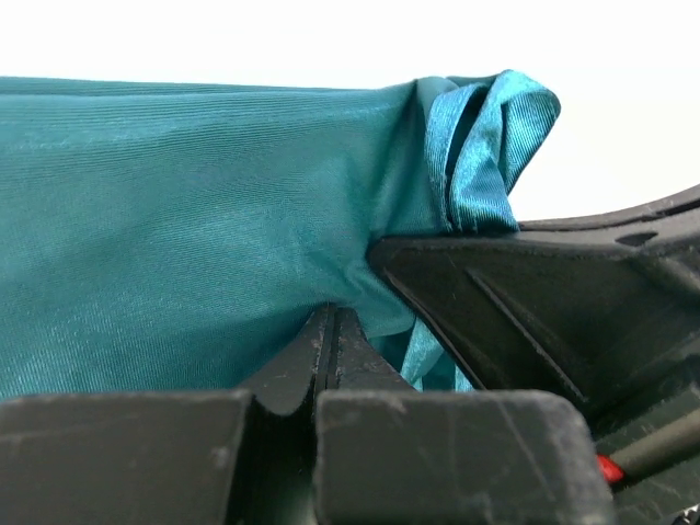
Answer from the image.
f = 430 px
Query: Tell me the distance from the camera to pixel (571, 249). [mm] Roughly is fine.
Result: From the lens, pixel (571, 249) is about 108 millimeters away.
Query: Which one's further back, pixel (576, 52) or pixel (542, 96)?
Result: Of pixel (576, 52) and pixel (542, 96), the more distant from the viewpoint is pixel (576, 52).
Query: Not the pixel distance, the real one: how far is pixel (576, 52) from pixel (563, 377) (mm)? Roughly is fine.
Result: The distance from pixel (576, 52) to pixel (563, 377) is 155 millimeters.
Query: Tell me the distance from the viewpoint to pixel (563, 377). [mm] Roughly is fine.
Result: The depth of pixel (563, 377) is 115 millimeters.
Query: Report the depth value at pixel (206, 350). [mm] Roughly is fine.
Result: Pixel (206, 350) is at a depth of 128 millimeters.
Query: If I'm looking through this camera, how far away is pixel (619, 421) (mm)? Roughly is fine.
Result: Pixel (619, 421) has a depth from the camera of 99 millimeters.
Query: what depth is pixel (39, 228) at
[mm] Roughly is fine.
Result: Pixel (39, 228) appears at a camera distance of 99 millimeters.
